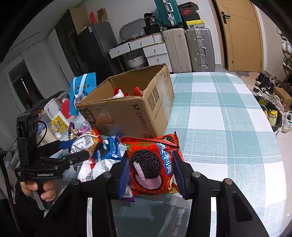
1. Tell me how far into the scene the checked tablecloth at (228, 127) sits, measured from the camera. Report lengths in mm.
Approximately 187 mm.
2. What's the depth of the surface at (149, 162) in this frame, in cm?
Depth: 9.8 cm.
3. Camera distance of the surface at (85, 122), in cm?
I'd say 26.3 cm.
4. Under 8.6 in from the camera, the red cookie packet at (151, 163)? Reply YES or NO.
YES
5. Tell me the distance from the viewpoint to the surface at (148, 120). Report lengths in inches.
Approximately 6.6 in.
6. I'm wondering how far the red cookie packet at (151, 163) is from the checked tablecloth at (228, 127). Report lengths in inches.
Straight line: 7.1 in.
